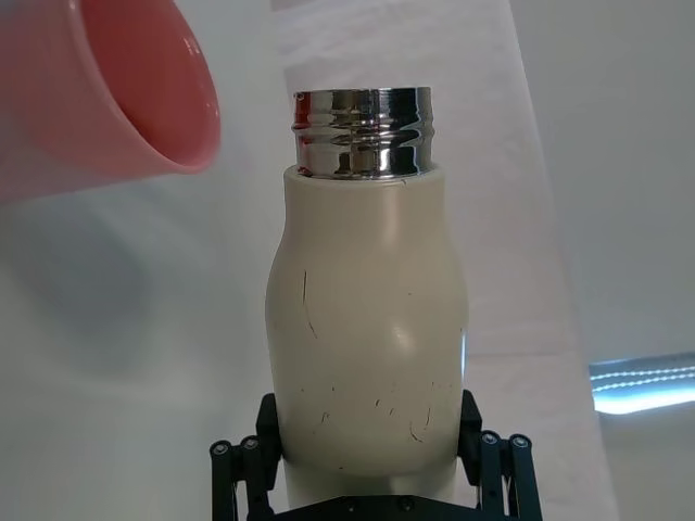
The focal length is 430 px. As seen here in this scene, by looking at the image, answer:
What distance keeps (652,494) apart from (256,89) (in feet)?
2.92

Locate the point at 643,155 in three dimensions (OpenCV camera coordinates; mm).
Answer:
(461, -177, 670)

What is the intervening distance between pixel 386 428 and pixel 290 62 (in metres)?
0.59

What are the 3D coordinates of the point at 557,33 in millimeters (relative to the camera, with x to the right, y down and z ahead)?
(325, -370, 668)

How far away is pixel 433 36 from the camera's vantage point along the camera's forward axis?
1.856ft

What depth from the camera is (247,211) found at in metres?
0.37

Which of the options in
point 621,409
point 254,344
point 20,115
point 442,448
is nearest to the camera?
point 20,115

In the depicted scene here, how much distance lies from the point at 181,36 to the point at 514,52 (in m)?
0.52

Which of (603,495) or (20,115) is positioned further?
(603,495)

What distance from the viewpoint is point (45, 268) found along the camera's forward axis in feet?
0.57

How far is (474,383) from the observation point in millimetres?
555

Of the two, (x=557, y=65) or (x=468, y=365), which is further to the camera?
(x=557, y=65)

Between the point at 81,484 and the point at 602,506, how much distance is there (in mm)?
594

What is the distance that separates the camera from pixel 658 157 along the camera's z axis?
2.179 feet

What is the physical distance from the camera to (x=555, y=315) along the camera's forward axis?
1.756 ft

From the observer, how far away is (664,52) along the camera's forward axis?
637 millimetres

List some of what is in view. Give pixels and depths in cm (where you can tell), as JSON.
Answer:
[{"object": "cup lid", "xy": [121, 91]}, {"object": "thermos", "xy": [369, 327], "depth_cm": 12.0}]

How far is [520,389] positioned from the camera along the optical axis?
1.786ft
